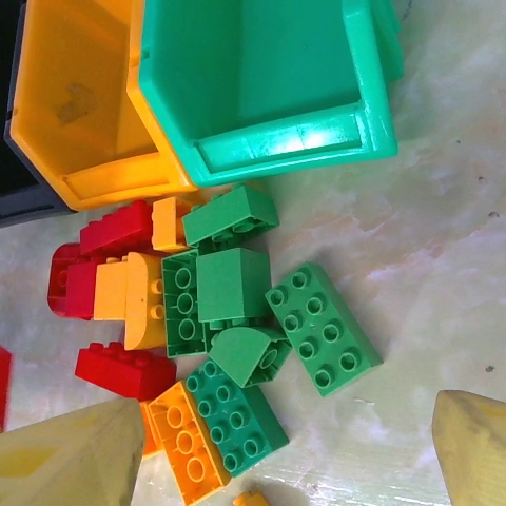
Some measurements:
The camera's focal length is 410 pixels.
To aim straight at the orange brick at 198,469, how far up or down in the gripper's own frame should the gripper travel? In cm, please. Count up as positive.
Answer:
-14.0
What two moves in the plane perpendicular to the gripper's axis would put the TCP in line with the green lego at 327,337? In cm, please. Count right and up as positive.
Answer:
[+2.2, -5.2]
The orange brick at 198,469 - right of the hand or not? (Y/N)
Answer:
N
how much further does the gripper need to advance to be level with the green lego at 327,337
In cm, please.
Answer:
9.9
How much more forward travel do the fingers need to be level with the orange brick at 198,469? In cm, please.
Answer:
9.3
